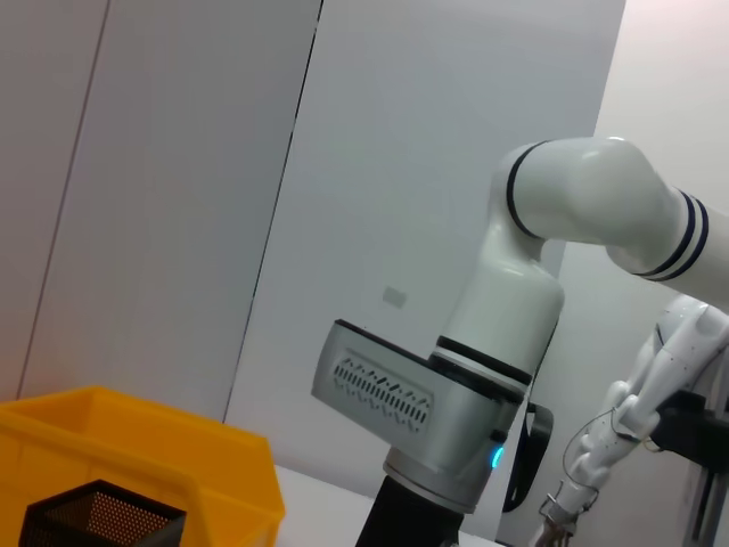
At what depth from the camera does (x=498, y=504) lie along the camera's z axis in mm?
902

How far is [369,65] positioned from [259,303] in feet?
1.23

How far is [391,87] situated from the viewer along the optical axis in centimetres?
97.1

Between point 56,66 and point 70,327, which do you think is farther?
point 70,327

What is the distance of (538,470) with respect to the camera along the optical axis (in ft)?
8.19

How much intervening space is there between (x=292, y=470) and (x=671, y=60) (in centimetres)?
206.6

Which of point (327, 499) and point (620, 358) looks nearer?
point (327, 499)

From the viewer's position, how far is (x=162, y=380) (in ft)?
2.72

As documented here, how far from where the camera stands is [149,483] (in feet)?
1.70

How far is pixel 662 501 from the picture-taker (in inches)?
93.69

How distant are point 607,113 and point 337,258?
1.76m

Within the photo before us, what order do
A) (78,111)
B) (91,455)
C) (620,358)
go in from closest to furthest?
1. (91,455)
2. (78,111)
3. (620,358)

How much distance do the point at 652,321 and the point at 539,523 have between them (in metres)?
0.82

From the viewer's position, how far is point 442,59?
37.62 inches

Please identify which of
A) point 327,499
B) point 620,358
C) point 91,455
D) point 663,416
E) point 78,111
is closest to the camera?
point 91,455

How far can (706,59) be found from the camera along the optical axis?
232.9 cm

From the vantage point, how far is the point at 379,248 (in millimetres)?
966

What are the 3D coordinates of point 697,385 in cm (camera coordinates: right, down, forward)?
(100.0, 32.1, 205.6)

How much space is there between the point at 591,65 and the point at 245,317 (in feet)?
1.90

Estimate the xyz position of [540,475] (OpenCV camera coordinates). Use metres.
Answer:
(0.660, 0.717, 2.511)

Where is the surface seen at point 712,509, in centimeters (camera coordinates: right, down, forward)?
(98.1, 64.5, 193.0)

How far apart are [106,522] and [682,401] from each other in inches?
73.08

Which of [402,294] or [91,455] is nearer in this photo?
[91,455]
